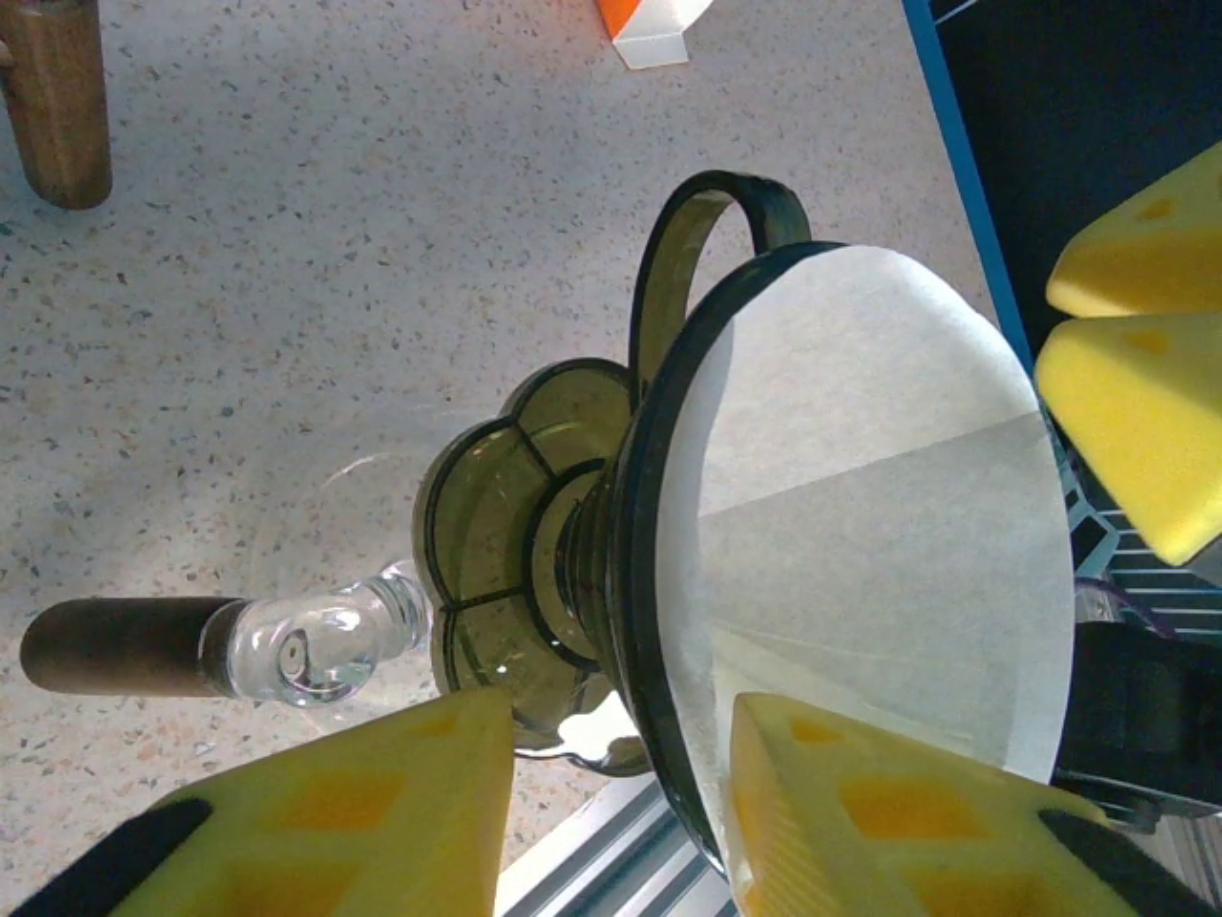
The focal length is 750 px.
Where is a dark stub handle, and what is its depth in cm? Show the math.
Position in the image: (142, 648)
Edges: (133, 598), (133, 694)
Size in the image = 694 − 598 = 96 px
Actual size ≈ 1.9 cm
Distance from the camera = focal length × actual size / size in the image = 750 × 1.9 / 96 = 14.8 cm
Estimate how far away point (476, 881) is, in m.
0.075
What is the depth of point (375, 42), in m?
0.281
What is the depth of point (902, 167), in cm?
51.6
